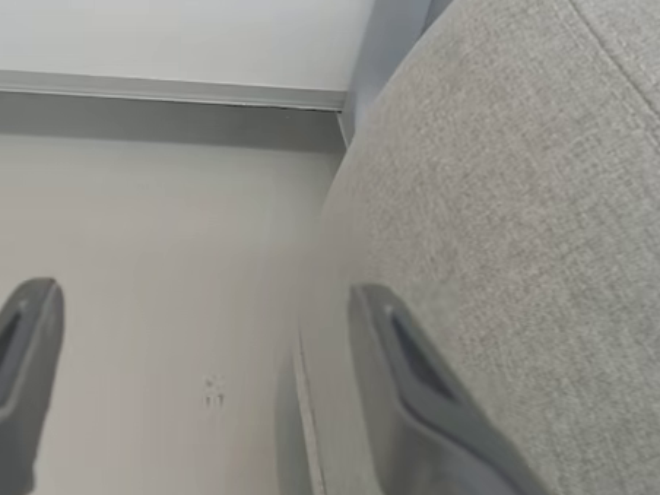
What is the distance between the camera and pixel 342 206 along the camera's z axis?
34.1 centimetres

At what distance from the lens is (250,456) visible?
474mm

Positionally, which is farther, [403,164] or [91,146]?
[91,146]

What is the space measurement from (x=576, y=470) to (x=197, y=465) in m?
0.33

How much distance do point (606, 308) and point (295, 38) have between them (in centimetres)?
47.1

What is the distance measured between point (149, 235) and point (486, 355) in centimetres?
43.2

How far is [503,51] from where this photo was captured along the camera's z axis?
0.26m

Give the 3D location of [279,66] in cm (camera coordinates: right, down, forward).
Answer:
(-4.5, -15.5, 62.5)

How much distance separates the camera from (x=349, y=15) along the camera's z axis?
23.79 inches

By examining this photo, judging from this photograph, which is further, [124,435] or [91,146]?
[91,146]

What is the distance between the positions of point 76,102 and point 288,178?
0.23 metres

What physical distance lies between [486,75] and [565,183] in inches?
2.43

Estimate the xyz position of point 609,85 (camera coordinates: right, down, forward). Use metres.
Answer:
(0.076, -0.045, 0.223)

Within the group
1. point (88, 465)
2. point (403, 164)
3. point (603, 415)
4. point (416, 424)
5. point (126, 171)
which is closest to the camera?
point (416, 424)

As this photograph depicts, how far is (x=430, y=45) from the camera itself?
0.31 meters

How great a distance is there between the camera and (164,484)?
0.44m

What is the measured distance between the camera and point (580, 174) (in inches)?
8.36

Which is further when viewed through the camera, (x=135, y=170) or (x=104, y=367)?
(x=135, y=170)

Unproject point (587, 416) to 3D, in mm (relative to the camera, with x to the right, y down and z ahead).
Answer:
(59, 40, 180)

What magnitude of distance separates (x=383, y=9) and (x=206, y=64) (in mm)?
148

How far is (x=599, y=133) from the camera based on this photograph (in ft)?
0.71

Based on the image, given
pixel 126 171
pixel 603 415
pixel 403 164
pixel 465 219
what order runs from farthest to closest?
pixel 126 171, pixel 403 164, pixel 465 219, pixel 603 415

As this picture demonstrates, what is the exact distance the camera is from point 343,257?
1.070ft
